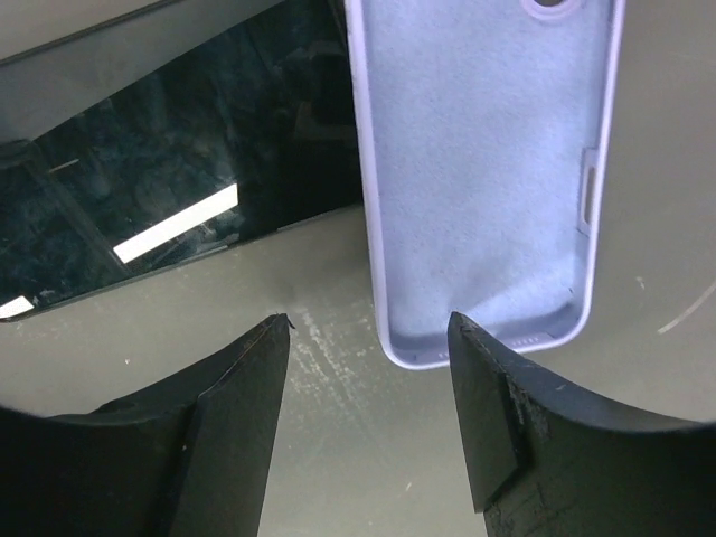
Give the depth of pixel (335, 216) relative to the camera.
Roughly 14.9 centimetres.
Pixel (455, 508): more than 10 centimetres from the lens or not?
Yes
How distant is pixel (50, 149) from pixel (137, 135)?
About 2.6 centimetres, straight-line.
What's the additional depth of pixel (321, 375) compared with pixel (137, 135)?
Around 4.2 centimetres, I think.
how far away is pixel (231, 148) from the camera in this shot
The camera is 13.4 centimetres from pixel (231, 148).
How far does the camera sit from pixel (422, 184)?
Approximately 14.3 centimetres.
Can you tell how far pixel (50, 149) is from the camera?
The depth is 13.1 centimetres.
